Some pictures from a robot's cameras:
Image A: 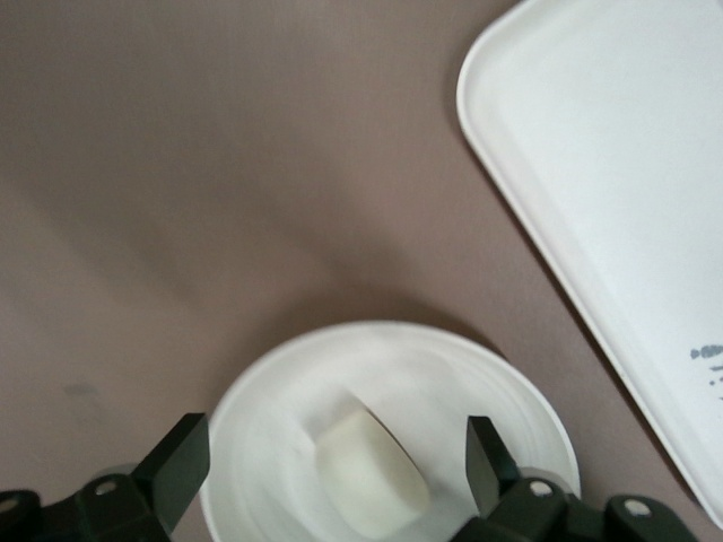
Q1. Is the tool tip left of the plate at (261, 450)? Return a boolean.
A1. false

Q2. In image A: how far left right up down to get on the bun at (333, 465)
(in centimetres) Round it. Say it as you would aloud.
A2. left: one centimetre and down: five centimetres

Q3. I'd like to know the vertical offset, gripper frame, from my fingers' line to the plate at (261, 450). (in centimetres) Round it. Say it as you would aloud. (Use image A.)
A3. down: four centimetres

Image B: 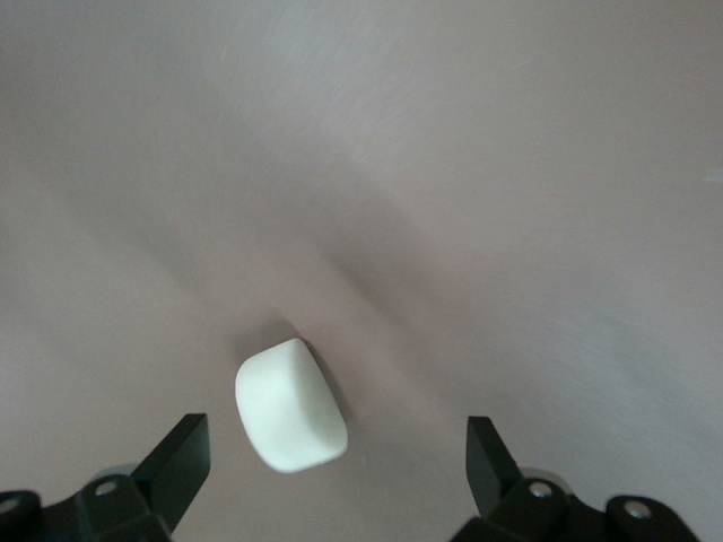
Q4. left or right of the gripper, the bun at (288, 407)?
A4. left

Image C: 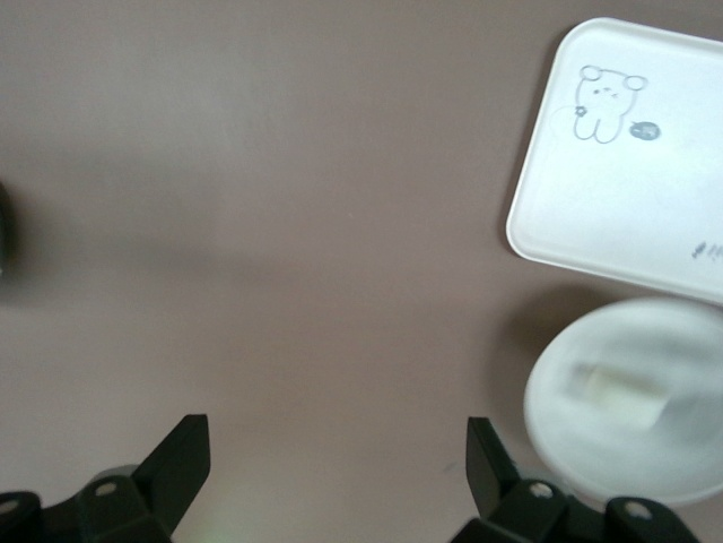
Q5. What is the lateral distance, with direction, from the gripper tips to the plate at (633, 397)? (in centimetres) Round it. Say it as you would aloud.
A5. right: thirty centimetres

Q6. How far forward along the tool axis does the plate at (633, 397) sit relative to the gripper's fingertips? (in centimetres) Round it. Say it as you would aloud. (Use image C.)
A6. thirty centimetres

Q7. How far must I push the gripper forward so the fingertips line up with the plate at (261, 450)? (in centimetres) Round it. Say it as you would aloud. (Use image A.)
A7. eight centimetres

